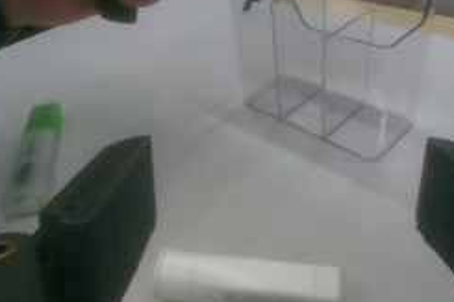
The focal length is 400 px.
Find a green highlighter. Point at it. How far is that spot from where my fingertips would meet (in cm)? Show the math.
Where the fingertips would meet: pixel (281, 164), depth ≈ 11.2 cm
Green highlighter: pixel (32, 158), depth ≈ 28.8 cm
Forward = object depth - fingertip depth = 28.8 - 11.2 = 17.6 cm
Right of the fingertips ≈ -16.4 cm
Down from the fingertips ≈ 0.9 cm
Straight-line distance = √(forward² + right² + down²) = √(17.6² + (-16.4)² + 0.9²) = 24.1 cm
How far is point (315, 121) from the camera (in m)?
0.291
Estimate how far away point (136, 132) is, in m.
0.326
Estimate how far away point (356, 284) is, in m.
0.206
